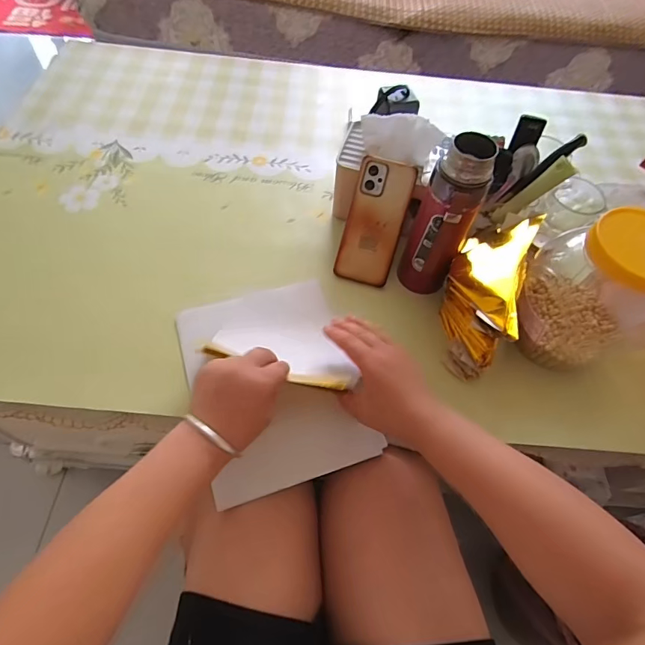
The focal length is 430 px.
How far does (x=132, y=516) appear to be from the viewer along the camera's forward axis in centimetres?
35.1

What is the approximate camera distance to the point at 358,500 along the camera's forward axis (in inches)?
18.69

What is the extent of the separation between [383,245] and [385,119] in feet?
0.582

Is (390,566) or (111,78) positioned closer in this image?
(390,566)

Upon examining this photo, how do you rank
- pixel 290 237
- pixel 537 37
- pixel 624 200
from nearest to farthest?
pixel 290 237 → pixel 624 200 → pixel 537 37

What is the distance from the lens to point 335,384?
436 mm

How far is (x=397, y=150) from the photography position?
603mm

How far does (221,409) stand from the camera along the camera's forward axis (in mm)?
393

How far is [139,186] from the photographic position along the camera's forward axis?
0.681 meters

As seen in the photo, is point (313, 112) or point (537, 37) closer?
point (313, 112)

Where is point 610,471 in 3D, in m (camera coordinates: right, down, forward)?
(0.547, 0.283, 0.808)

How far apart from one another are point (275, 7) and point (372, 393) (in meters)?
1.219

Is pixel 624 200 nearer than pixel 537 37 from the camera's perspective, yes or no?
Yes

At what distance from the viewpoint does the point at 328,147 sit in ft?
2.440

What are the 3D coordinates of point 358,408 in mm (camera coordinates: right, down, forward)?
(36, 87, 433)

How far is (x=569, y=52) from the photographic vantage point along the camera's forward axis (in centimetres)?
120.3

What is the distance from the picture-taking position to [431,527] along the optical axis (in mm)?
460

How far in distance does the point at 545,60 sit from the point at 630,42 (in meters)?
0.223

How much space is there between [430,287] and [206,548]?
40.3 centimetres

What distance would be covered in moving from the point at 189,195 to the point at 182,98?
0.252m

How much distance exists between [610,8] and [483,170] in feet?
4.247

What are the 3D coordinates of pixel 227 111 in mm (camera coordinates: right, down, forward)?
(-176, -390, 786)

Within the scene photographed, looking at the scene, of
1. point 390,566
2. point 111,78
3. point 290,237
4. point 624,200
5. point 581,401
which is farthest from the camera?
point 111,78
